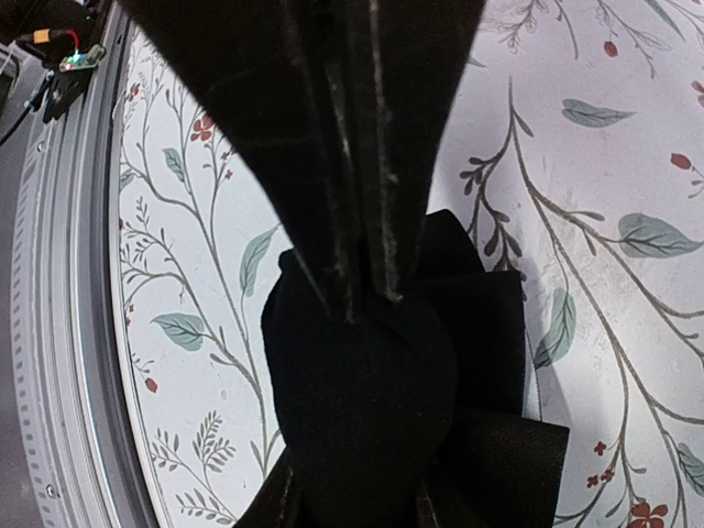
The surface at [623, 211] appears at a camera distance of 9.3 cm.
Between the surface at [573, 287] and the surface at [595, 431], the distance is 4.3 cm.
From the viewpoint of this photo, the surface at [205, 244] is 14.5 cm away.
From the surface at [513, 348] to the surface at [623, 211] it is 5.4 cm.
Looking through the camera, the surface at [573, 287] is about 9.5 cm away.
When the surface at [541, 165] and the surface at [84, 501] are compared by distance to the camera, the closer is the surface at [541, 165].
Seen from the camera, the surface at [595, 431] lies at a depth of 8.4 cm.
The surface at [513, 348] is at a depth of 9.6 cm.
